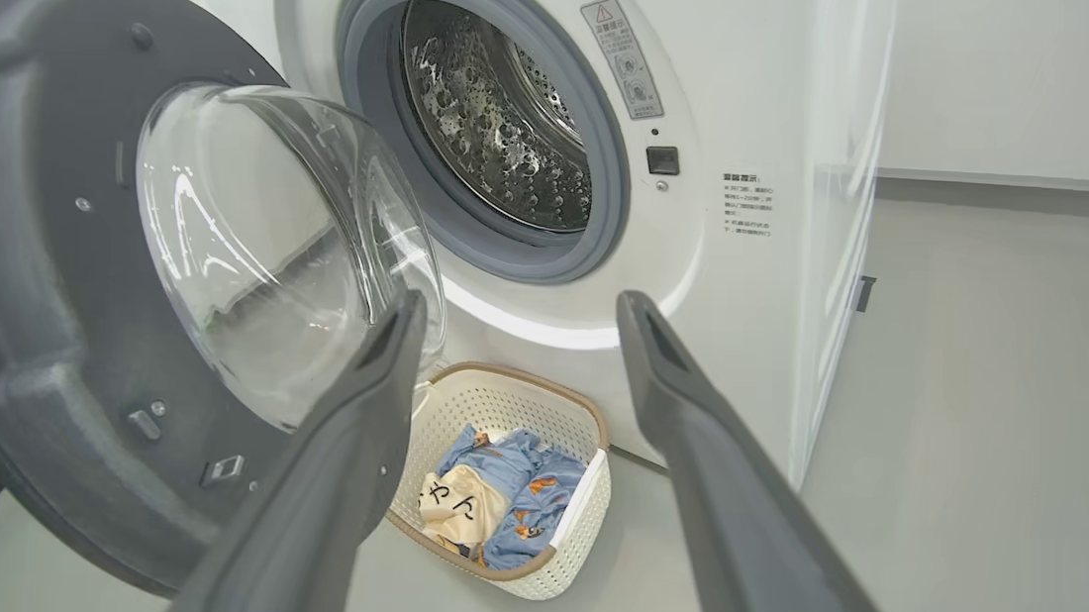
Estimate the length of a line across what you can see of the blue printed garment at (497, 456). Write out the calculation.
Physical size ~ 12.0 cm
Edges: (454, 442), (536, 470)
Apparent size = sqrt((536 - 454)**2 + (470 - 442)**2) = 87 px
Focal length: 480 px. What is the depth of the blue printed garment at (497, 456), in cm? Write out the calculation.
Distance = focal length * physical size / apparent size = 480 * 12.0 / 87 = 66.2 cm
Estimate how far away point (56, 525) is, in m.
0.204
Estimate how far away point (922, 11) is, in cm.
67.0
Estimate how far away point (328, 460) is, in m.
0.069
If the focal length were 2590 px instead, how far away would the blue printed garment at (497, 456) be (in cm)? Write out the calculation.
Distance = focal length * physical size / apparent size = 2590 * 12.0 / 87 = 357.2 cm
